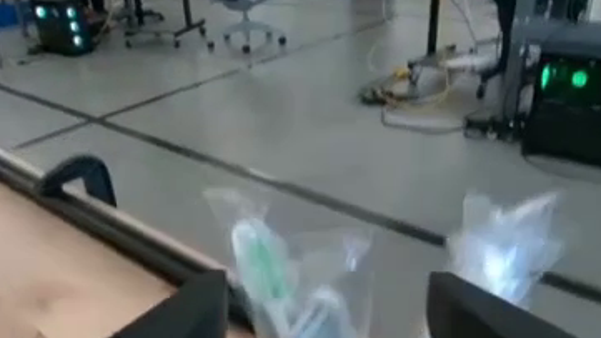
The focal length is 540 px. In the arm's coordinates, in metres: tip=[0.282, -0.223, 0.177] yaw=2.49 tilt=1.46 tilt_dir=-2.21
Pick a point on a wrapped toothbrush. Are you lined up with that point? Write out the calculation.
Wrapped toothbrush: at (280, 285)
Spot straight below the gripper: below the image
Gap right in the image ~ -0.012 m
Gap up in the image ~ 0.063 m
Image right, in the arm's axes = (cos(yaw), sin(yaw)) = (cos(2.49), sin(2.49)) = (-0.795, 0.606)
Image up, in the arm's axes = (-sin(yaw), cos(yaw)) = (-0.606, -0.795)
Move = gap right * image right + gap up * image up = -0.012 * (-0.795, 0.606) + 0.063 * (-0.606, -0.795) = (-0.029, -0.057) m
Goal = tip + move = (0.282, -0.223) + (-0.029, -0.057) = (0.253, -0.280) m
Length of the move = sqrt((-0.029)**2 + (-0.057)**2) = 0.064 m
Lined up (within 0.02 m)? 0.064 >= 0.02, so no
